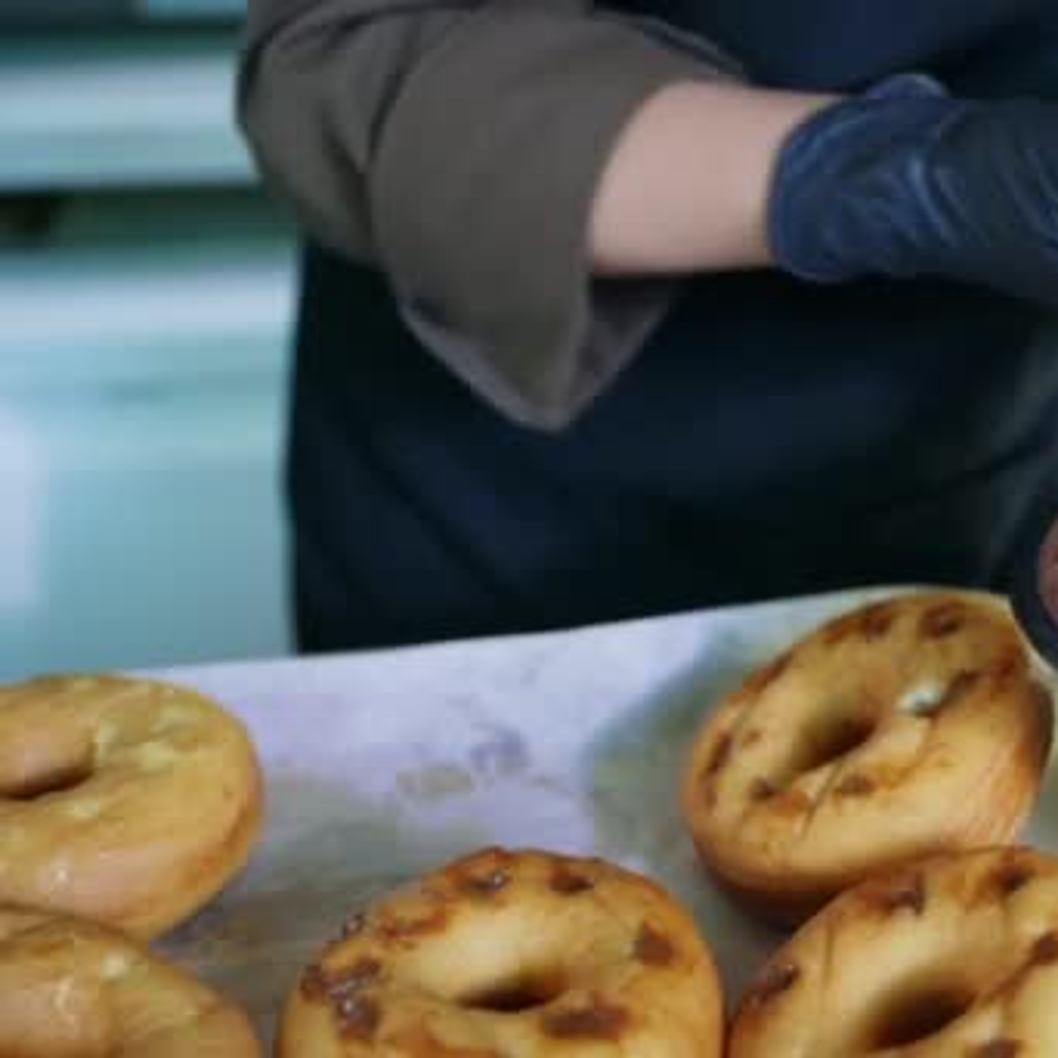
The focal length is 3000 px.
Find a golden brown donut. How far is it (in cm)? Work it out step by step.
Pixel: (870, 750)
Opposite edges: (700, 849), (1028, 657)
Span in the image = √((1028 - 700)² + (849 - 657)²) = 380 px
True span ≈ 9.5 cm
Distance = focal length · true span / span in the image = 3000 · 9.5 / 380 = 75.0 cm
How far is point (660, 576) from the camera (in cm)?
97.5
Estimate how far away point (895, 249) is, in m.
0.809
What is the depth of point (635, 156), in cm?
81.9
